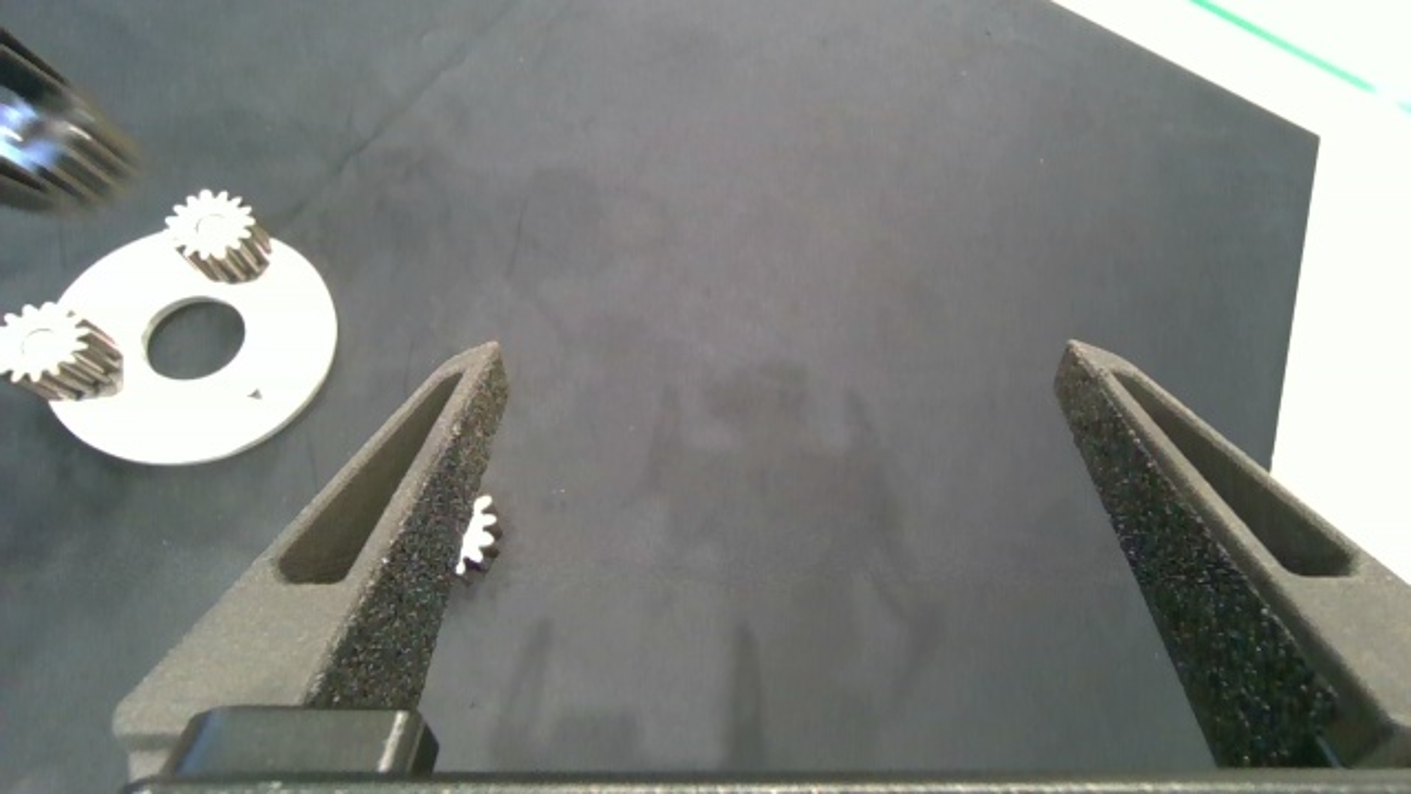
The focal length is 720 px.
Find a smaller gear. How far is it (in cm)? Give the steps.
Pixel: (217, 234)
Opposite edges: (188, 259), (253, 216)
Span in pixels = √((253 - 188)² + (259 - 216)²) = 78 px
Actual span ≈ 3.8 cm
Depth = focal length × actual span / span in pixels = 720 × 3.8 / 78 = 35.1 cm
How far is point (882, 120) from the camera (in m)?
0.527
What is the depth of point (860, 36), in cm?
55.5
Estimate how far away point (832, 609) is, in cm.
39.2
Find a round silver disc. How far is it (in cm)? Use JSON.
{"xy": [168, 422], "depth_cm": 36.4}
